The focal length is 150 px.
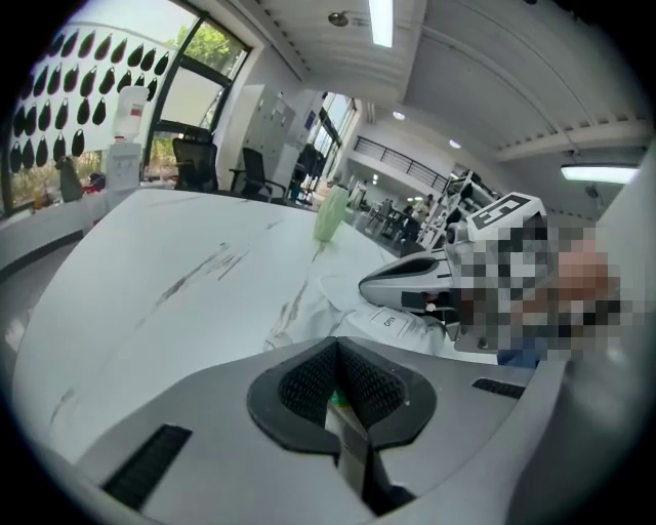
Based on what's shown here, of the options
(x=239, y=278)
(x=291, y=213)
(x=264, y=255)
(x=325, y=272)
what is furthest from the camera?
(x=291, y=213)

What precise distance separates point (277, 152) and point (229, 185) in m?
1.019

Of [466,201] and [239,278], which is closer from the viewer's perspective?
[239,278]

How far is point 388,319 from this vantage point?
0.496 feet

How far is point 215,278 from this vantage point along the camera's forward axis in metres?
0.141

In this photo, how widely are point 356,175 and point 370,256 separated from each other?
18.386ft

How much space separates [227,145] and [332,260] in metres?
2.451

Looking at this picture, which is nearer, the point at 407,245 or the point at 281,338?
the point at 281,338

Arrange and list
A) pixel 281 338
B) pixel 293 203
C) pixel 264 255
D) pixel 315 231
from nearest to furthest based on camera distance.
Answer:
pixel 281 338 < pixel 264 255 < pixel 315 231 < pixel 293 203

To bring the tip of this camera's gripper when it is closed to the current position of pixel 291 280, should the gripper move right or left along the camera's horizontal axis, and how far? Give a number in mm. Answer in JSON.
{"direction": "left", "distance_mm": 62}

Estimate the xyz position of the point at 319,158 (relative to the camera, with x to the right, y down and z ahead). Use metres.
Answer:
(-0.387, -2.861, 3.838)

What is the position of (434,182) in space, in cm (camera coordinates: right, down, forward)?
(351.6, -278.3, 452.6)

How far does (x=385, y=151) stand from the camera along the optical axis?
178.67 inches

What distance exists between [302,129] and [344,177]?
97.47 inches

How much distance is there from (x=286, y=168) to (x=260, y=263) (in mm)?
3147

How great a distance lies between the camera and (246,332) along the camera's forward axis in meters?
0.110

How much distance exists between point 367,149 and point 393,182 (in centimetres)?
147.0

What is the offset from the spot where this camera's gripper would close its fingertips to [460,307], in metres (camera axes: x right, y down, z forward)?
(0.110, -0.011, 0.007)

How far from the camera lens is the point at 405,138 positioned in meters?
4.244

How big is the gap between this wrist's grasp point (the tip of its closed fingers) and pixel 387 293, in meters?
0.074

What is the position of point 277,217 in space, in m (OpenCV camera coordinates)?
(-0.144, -0.113, 0.380)

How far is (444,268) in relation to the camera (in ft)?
0.450

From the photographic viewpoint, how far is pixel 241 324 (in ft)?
0.374

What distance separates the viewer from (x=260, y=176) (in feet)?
5.784

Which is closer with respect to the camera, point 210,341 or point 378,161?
point 210,341

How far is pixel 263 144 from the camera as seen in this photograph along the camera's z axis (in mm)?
1832

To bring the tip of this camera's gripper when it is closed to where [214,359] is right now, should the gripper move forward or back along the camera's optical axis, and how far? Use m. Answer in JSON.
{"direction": "back", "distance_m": 0.029}
